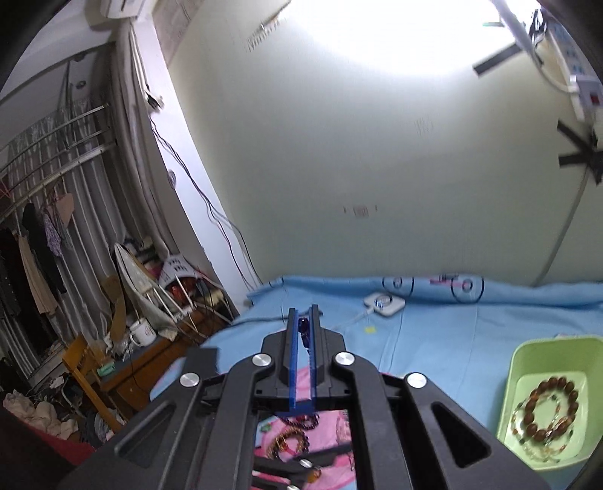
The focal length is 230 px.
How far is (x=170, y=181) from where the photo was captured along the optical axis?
72.5cm

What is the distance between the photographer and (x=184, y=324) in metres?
0.797

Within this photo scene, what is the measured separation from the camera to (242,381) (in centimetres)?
6.5

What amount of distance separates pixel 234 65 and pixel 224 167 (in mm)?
353

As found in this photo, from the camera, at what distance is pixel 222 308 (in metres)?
0.875

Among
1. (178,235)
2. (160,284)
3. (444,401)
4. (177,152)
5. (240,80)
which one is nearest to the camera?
(444,401)

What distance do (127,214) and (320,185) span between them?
1.965m

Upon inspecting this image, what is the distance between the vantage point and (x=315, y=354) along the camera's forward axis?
0.280 ft

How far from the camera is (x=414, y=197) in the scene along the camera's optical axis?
379 mm

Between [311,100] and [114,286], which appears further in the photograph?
[114,286]

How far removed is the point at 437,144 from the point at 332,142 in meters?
0.210

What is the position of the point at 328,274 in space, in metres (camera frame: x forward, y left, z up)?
(0.642, -0.071, -0.048)

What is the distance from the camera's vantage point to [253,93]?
1.557ft

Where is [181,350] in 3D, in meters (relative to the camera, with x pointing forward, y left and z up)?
(0.761, 0.474, -0.361)

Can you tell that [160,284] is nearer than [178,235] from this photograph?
Yes

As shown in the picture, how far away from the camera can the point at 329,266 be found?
0.626m

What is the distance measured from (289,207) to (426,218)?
0.358 m
